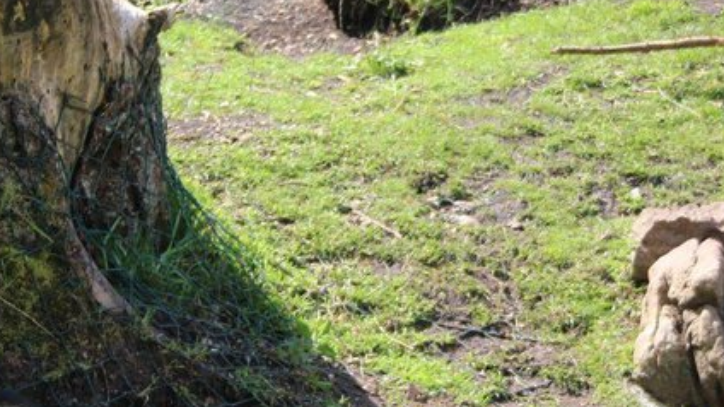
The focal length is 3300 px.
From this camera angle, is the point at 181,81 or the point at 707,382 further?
the point at 181,81

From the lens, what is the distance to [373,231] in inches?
606

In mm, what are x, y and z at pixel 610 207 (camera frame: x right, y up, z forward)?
(1238, -22, 16399)

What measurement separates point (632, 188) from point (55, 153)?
5.98 metres

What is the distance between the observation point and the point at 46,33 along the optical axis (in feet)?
36.5

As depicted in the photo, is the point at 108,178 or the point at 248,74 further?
the point at 248,74

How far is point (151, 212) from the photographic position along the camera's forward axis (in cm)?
1257

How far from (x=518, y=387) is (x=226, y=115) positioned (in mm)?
4506

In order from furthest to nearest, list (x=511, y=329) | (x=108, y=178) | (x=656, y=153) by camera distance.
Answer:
(x=656, y=153) → (x=511, y=329) → (x=108, y=178)

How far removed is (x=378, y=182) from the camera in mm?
16278

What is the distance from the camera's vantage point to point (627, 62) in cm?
1924

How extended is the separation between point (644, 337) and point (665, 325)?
24 centimetres

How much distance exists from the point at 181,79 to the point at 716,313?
6166 millimetres

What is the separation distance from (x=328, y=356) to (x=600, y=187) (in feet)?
12.3

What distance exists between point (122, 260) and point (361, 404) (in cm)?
111

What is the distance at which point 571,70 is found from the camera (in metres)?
19.0

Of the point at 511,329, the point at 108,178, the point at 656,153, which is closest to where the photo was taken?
the point at 108,178

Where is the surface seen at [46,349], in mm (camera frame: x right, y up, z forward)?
(-1033, -479, 10890)

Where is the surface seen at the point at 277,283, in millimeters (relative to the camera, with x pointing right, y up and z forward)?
(-363, -341, 14206)

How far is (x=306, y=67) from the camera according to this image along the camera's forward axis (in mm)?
19857

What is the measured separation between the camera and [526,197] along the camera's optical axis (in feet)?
53.6

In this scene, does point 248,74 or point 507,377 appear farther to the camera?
point 248,74

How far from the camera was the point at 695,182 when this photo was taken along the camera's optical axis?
55.1 feet
